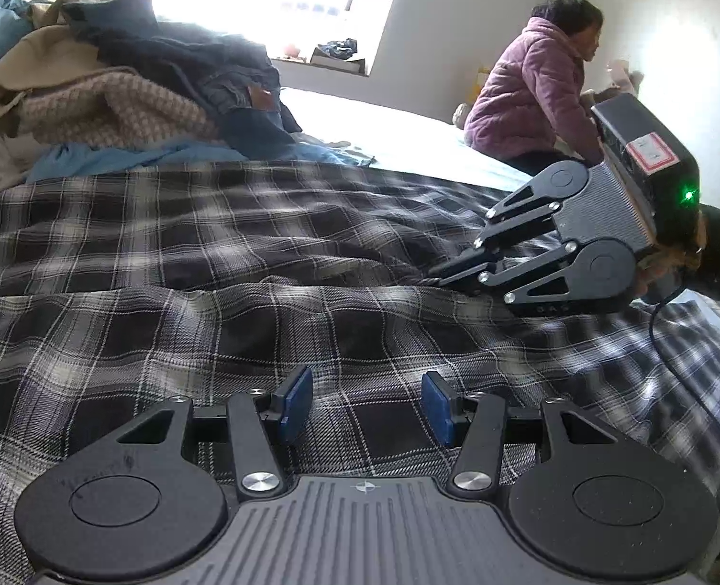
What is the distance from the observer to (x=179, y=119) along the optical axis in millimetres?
346

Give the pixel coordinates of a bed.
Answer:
(404,137)

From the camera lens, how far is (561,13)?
0.732m

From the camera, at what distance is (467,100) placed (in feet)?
6.724

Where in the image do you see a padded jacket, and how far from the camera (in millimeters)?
(532, 104), 928 millimeters

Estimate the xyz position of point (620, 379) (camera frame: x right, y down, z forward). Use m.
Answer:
(0.192, 0.064, 0.209)

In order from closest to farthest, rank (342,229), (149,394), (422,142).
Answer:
(149,394) → (342,229) → (422,142)

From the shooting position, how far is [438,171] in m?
0.586

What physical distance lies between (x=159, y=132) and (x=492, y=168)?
718 millimetres

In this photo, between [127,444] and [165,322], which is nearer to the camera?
[127,444]

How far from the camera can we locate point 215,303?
0.171m

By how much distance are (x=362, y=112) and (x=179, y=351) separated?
1.075 meters

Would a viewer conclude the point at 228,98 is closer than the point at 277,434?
No

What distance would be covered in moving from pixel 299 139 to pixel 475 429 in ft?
1.661

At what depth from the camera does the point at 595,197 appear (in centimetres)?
17.1

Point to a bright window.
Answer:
[280, 9]

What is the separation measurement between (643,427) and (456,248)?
0.210 metres

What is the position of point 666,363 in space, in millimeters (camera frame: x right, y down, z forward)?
(288, 67, 241)

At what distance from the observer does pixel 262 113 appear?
41.0 cm

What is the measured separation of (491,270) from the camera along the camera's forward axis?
219mm
